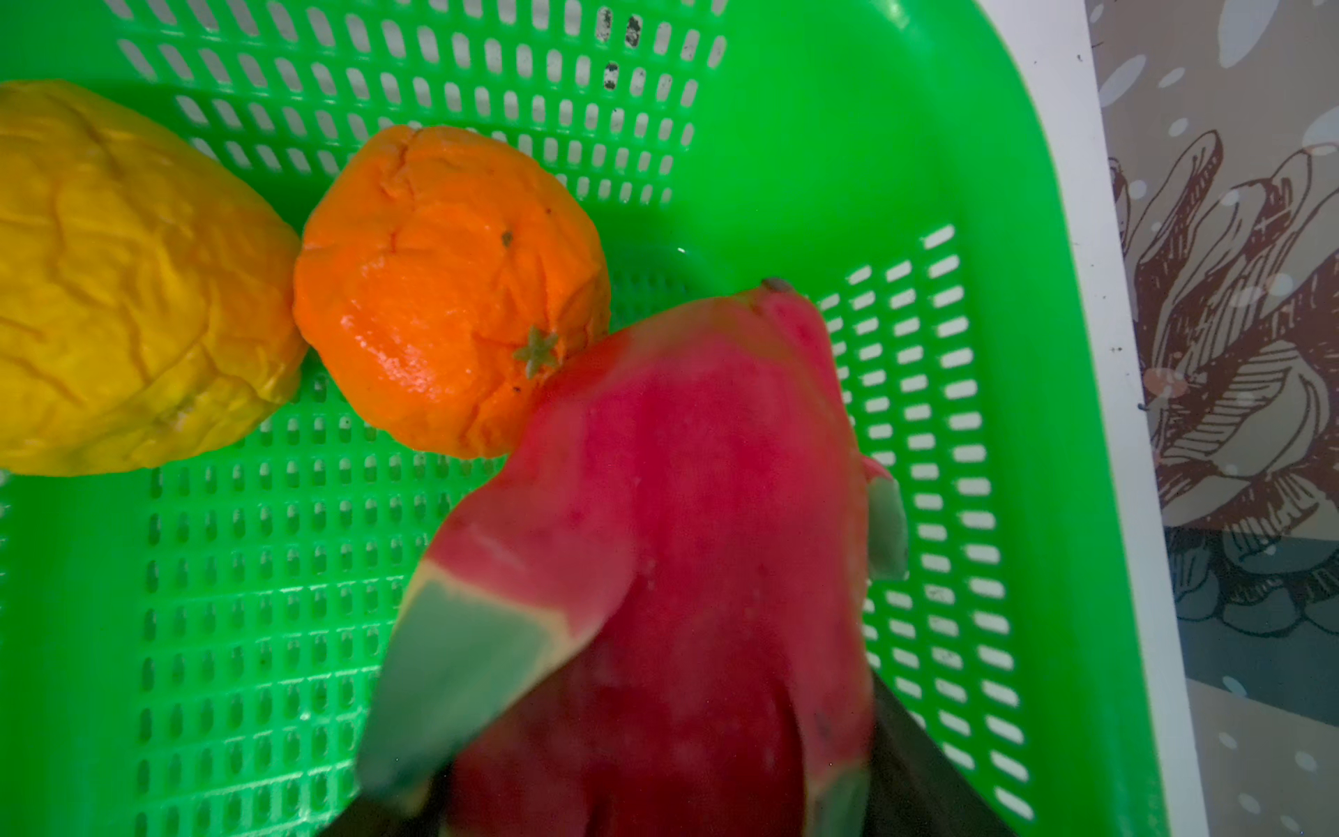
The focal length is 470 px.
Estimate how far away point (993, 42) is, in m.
0.10
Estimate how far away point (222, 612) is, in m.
0.13
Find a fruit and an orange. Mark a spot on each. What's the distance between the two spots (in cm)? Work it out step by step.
Fruit: pixel (150, 341), depth ≈ 8.4 cm
Orange: pixel (453, 274), depth ≈ 8.7 cm
Gap in the image plane ≈ 5.4 cm
Depth gap = 8.7 − 8.4 = 0.3 cm
Distance = √(gap in the image plane² + depth gap²) = √(5.4² + 0.3²) = 5.4 cm
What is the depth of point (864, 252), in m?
0.14
